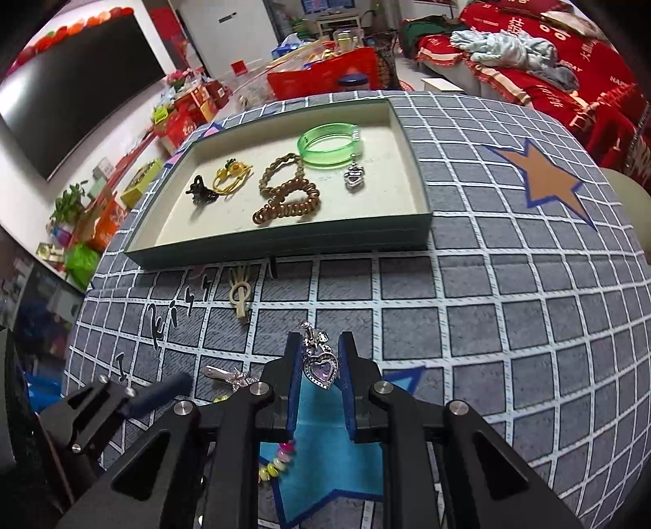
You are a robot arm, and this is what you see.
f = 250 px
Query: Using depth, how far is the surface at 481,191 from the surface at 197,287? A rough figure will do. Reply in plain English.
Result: Between the surface at 481,191 and the surface at 197,287, the distance is 273 mm.
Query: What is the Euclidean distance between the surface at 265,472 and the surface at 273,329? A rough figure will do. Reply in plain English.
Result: Straight-line distance, the surface at 265,472 to the surface at 273,329: 97 mm.
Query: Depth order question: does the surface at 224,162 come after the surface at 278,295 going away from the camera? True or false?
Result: True
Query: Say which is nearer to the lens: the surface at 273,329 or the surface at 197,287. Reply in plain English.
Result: Of the surface at 197,287 and the surface at 273,329, the one nearer the lens is the surface at 273,329.
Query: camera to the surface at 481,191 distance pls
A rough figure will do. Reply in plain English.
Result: Relative to the camera, the surface at 481,191 sits at a depth of 187 mm.
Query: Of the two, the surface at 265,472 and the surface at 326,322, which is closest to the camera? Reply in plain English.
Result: The surface at 265,472 and the surface at 326,322 differ in depth, and the closer of them is the surface at 265,472.
